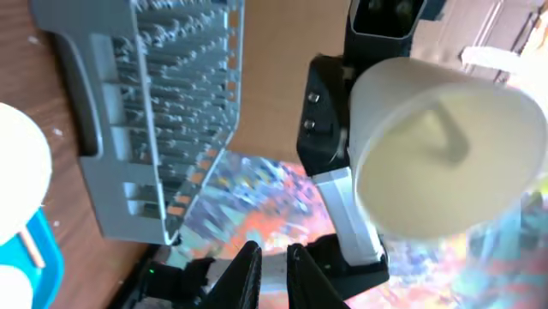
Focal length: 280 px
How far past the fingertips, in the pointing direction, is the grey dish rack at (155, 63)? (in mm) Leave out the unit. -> 344
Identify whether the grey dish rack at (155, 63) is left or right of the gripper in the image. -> left
